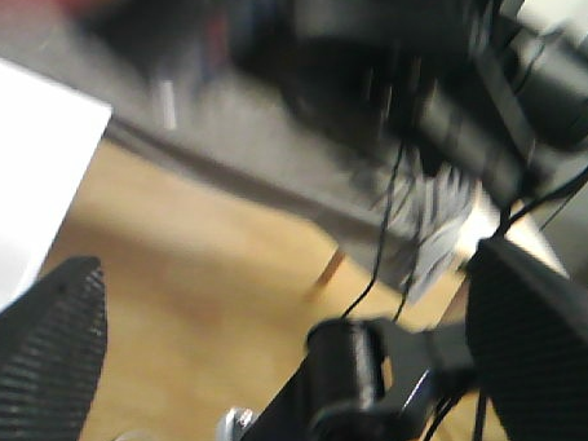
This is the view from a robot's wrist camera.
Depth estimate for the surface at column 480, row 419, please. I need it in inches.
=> 18.5 in.
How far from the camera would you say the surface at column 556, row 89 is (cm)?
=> 20.0 cm.
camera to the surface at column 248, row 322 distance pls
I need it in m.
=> 1.873 m.
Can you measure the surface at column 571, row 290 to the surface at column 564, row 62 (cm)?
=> 12.7 cm.
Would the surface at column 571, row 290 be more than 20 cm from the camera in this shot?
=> No.
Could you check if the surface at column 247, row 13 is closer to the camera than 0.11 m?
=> No.
